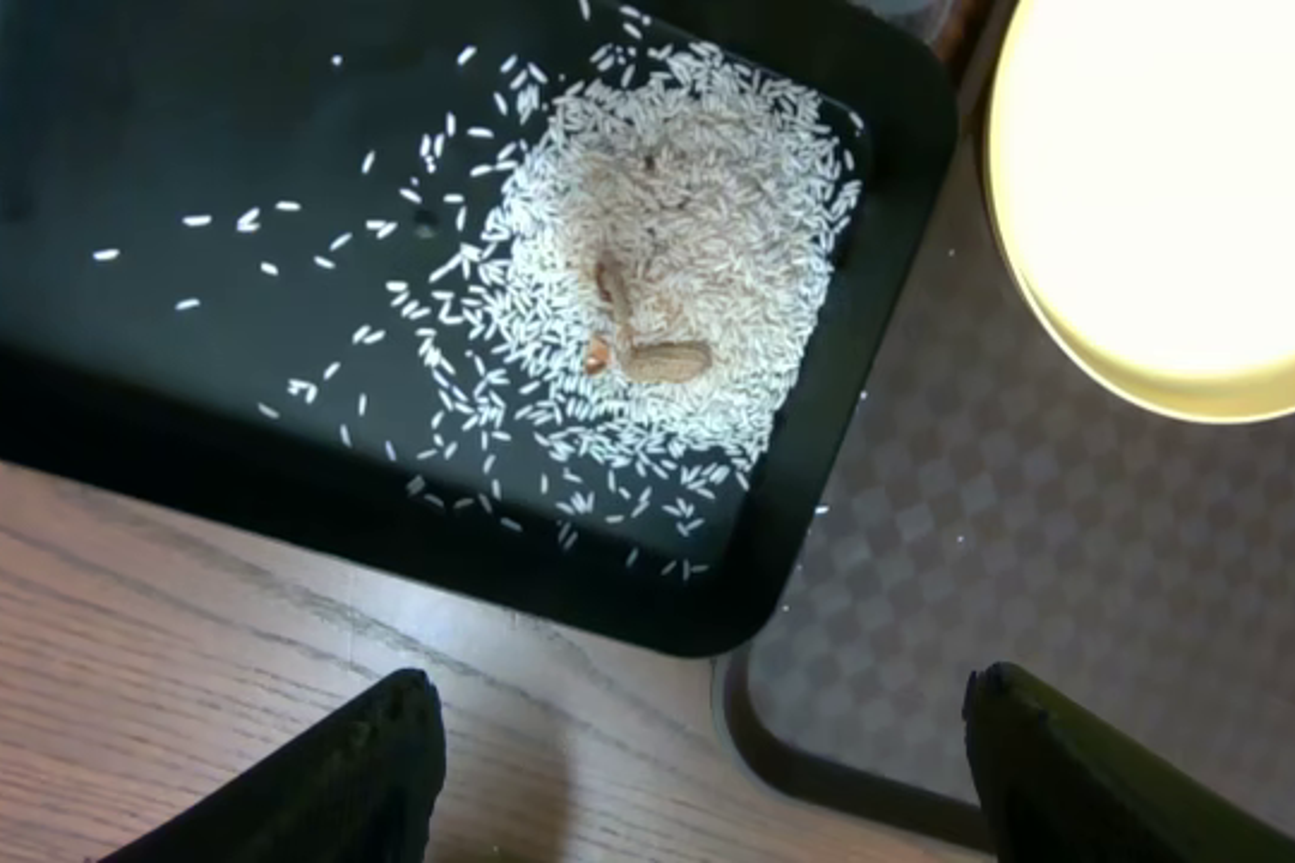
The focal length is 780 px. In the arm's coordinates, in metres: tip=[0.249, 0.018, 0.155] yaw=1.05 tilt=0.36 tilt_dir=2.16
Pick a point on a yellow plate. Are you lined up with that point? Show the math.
Yellow plate: pixel (1224, 135)
Where the gripper would land: (612, 471)
Gap right in the image ~ 0.211 m
Gap up in the image ~ 0.114 m
Image right, in the arm's axes = (cos(yaw), sin(yaw)) = (cos(1.05), sin(1.05)) = (0.498, 0.867)
Image up, in the arm's axes = (-sin(yaw), cos(yaw)) = (-0.867, 0.498)
Move = gap right * image right + gap up * image up = 0.211 * (0.498, 0.867) + 0.114 * (-0.867, 0.498) = (0.006, 0.240) m
Target = tip + move = (0.249, 0.018) + (0.006, 0.240) = (0.255, 0.258) m
Length of the move = sqrt(0.006**2 + 0.240**2) = 0.240 m
Lined up (within 0.02 m)? 0.240 >= 0.02, so no
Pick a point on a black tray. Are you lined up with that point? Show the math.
Black tray: pixel (152, 111)
Where the gripper would land: (612, 471)
Gap right in the image ~ -0.129 m
Gap up in the image ~ 0.106 m
Image right, in the arm's axes = (cos(yaw), sin(yaw)) = (cos(1.05), sin(1.05)) = (0.498, 0.867)
Image up, in the arm's axes = (-sin(yaw), cos(yaw)) = (-0.867, 0.498)
Move = gap right * image right + gap up * image up = -0.129 * (0.498, 0.867) + 0.106 * (-0.867, 0.498) = (-0.156, -0.059) m
Target = tip + move = (0.249, 0.018) + (-0.156, -0.059) = (0.093, -0.041) m
Length of the move = sqrt((-0.156)**2 + (-0.059)**2) = 0.167 m
Lined up (within 0.02 m)? 0.167 >= 0.02, so no
